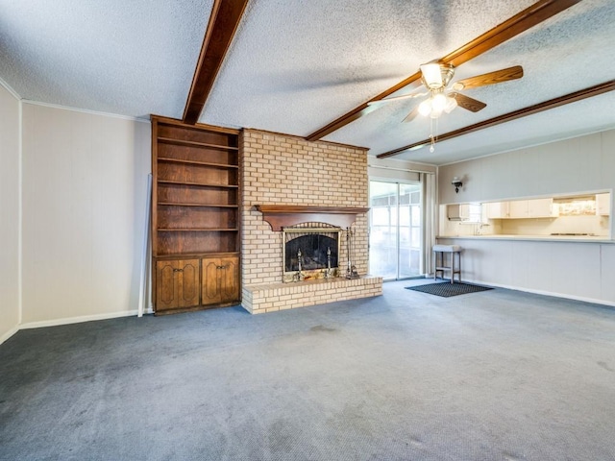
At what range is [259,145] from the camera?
455 cm

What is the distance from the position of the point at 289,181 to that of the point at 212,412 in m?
3.49

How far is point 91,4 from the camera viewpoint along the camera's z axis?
1.97 meters

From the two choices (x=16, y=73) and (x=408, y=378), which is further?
(x=16, y=73)

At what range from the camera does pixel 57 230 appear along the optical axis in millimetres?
3633

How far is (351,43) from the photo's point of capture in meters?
2.38

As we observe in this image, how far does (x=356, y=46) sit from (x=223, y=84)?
1411 millimetres

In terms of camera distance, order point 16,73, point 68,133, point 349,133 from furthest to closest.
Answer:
point 349,133, point 68,133, point 16,73

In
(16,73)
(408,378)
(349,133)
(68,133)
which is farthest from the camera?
(349,133)

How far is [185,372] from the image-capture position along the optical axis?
2428mm

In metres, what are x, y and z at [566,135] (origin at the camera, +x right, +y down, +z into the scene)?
(4.08, -1.49, 4.79)

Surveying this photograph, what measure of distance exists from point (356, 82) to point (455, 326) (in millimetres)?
2900

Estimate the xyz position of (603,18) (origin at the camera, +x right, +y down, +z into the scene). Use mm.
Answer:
(2046, -1463, 2100)

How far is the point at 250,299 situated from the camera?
13.4 ft

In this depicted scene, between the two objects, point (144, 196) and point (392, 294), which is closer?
point (144, 196)

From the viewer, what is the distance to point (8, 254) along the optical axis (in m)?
3.17

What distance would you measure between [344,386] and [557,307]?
12.7 ft

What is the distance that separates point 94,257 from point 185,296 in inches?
47.5

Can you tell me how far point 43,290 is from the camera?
3.57 metres

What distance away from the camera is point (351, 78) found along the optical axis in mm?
2924

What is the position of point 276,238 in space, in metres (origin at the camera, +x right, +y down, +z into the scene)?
(-0.48, 0.12, 4.65)

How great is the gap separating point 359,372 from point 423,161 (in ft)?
17.8

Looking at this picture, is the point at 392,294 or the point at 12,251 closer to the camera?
the point at 12,251
